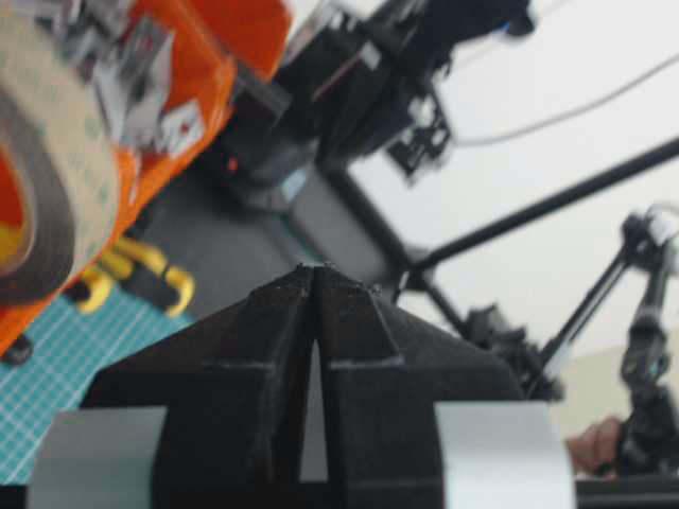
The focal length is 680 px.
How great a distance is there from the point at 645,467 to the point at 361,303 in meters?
0.758

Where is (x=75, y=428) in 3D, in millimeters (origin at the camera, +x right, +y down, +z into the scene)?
(-33, 24, 89)

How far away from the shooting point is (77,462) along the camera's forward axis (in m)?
0.088

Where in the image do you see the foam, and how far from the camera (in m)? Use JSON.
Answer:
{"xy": [53, 180], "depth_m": 0.215}

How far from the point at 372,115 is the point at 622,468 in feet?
1.858

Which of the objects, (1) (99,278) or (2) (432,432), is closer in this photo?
(2) (432,432)

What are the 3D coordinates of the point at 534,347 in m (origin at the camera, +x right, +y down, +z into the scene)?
(0.275, 0.128, 0.893)

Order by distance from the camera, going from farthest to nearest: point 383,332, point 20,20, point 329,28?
point 329,28 → point 20,20 → point 383,332

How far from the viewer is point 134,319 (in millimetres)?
606

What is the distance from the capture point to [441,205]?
1964 millimetres

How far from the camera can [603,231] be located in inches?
75.78

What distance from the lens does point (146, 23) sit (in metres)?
0.336

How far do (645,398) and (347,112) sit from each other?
1.836ft

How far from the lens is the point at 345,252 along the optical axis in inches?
35.57

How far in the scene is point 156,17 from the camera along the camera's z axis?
345mm

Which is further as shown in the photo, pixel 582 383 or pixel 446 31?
pixel 582 383

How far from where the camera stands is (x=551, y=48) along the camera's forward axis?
1.615 meters

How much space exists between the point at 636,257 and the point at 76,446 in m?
1.031
